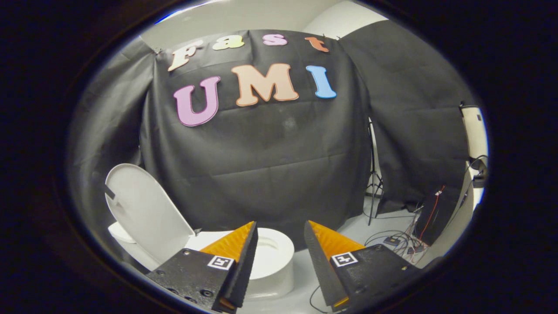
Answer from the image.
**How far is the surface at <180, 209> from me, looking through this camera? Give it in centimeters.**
55.5

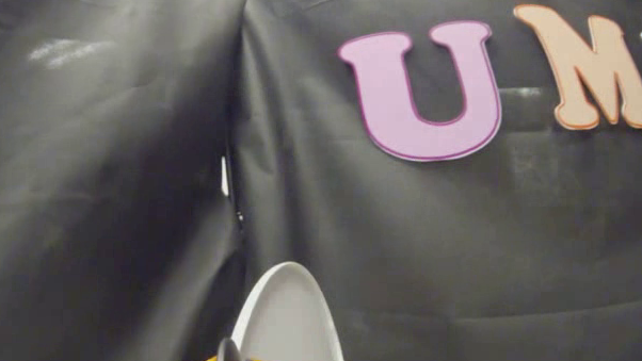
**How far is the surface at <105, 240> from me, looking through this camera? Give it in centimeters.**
31.5

